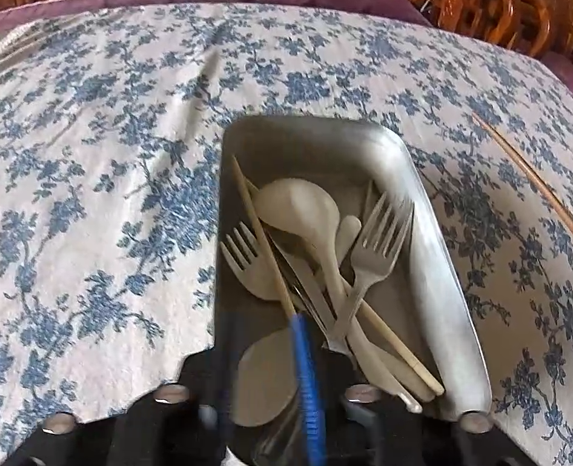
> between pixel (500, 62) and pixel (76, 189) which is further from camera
Pixel (500, 62).
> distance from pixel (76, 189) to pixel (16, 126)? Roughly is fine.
~143 mm.
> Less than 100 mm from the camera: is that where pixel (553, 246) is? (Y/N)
N.
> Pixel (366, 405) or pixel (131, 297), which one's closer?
Pixel (366, 405).
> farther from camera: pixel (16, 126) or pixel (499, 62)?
Pixel (499, 62).
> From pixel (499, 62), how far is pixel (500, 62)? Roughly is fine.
~4 mm.
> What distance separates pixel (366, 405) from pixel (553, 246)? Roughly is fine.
~305 mm.
